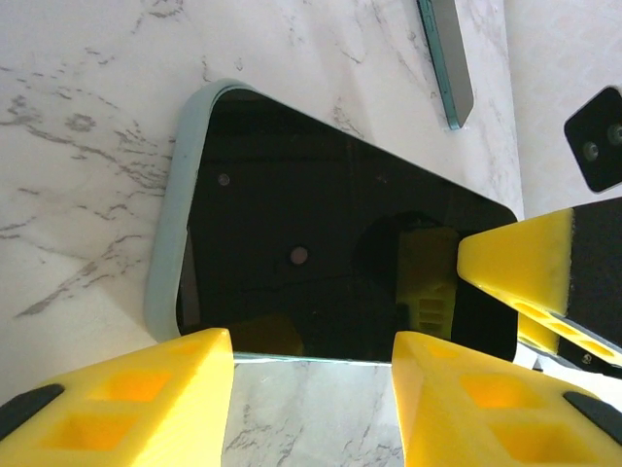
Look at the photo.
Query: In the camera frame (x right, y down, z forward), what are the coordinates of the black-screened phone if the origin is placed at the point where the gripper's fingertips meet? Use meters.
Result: (0.006, -0.023, 0.028)
